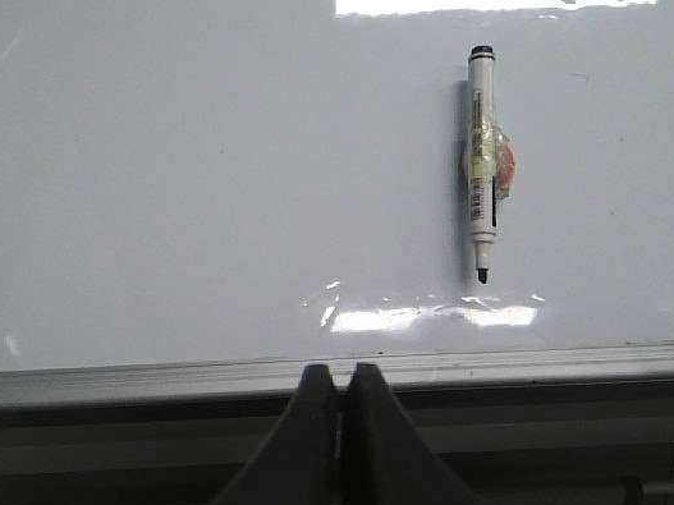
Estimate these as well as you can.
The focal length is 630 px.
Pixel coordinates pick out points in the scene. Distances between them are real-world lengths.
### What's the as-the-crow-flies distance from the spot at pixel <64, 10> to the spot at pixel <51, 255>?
around 14.9 centimetres

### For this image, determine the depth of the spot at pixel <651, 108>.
around 38.0 centimetres

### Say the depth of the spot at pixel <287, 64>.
around 37.5 centimetres

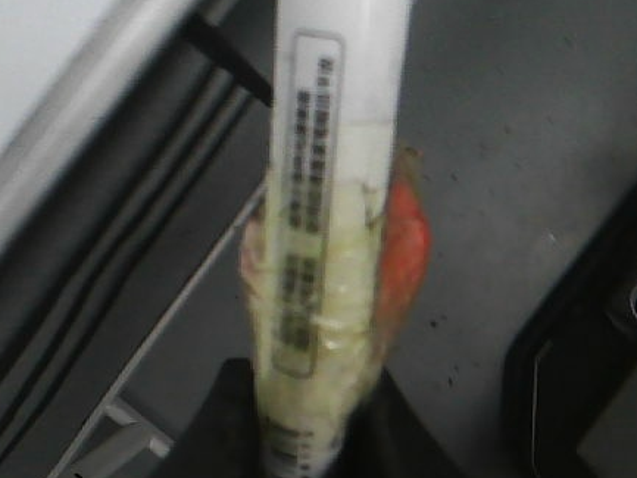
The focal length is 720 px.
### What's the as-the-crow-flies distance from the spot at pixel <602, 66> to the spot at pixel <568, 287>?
around 29.2 centimetres

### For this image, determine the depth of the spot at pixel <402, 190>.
around 10.4 centimetres

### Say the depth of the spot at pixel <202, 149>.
around 40.9 centimetres

